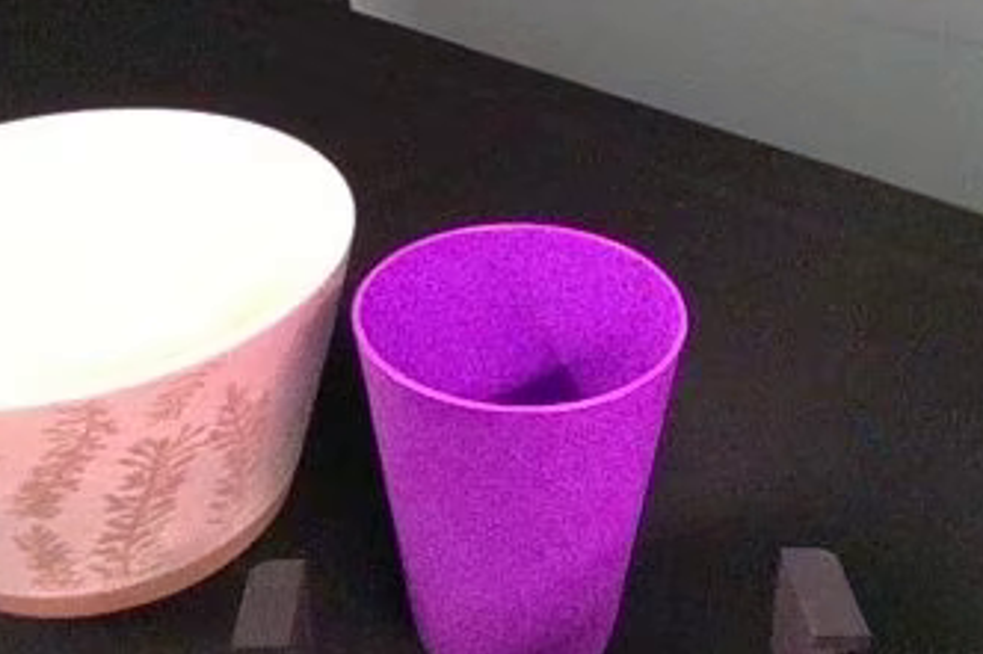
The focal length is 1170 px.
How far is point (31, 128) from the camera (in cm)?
31.6
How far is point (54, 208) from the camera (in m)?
0.32
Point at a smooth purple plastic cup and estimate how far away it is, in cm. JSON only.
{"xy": [519, 442], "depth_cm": 20.5}
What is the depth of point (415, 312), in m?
0.25
